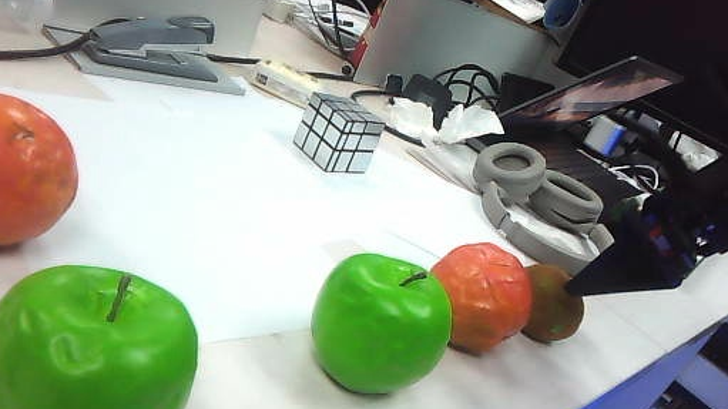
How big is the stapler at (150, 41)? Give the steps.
True size ≈ 10.9 cm
Edges: (90, 33), (202, 48)
Size in the image = √((202 - 90)² + (48 - 33)²) = 113 px
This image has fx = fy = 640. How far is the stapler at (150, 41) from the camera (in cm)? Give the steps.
Distance = focal length · true size / size in the image = 640 · 10.9 / 113 = 61.7 cm
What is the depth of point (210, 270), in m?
0.413
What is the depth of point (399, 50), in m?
1.021
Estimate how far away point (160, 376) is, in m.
0.241
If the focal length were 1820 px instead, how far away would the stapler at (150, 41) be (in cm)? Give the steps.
Distance = focal length · true size / size in the image = 1820 · 10.9 / 113 = 175.6 cm
